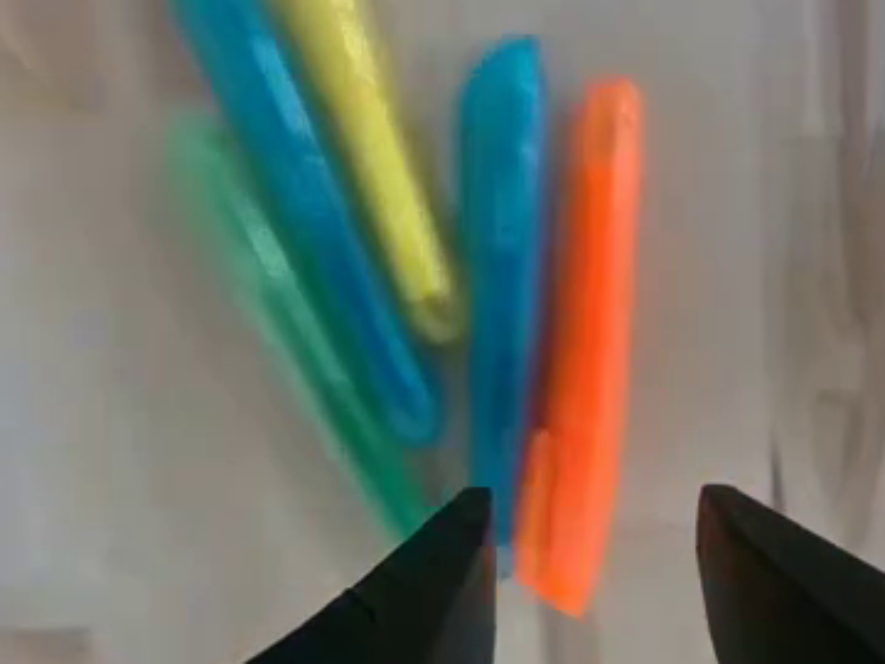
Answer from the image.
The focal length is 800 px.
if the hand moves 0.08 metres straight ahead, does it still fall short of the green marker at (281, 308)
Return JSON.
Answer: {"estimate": false}
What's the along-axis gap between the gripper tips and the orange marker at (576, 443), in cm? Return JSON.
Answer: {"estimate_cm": 2.6}
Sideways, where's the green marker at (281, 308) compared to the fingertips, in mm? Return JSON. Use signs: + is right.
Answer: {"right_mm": -53}
